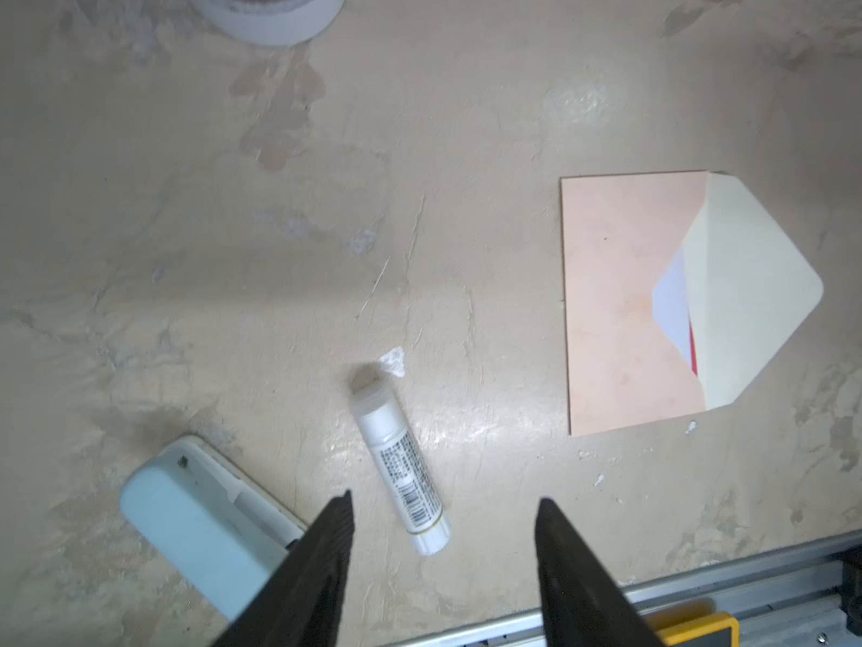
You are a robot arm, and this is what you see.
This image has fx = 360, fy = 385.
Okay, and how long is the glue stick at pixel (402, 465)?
99 mm.
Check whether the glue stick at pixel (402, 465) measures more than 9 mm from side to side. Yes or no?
Yes.
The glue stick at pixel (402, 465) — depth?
201 mm.
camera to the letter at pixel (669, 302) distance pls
252 mm.
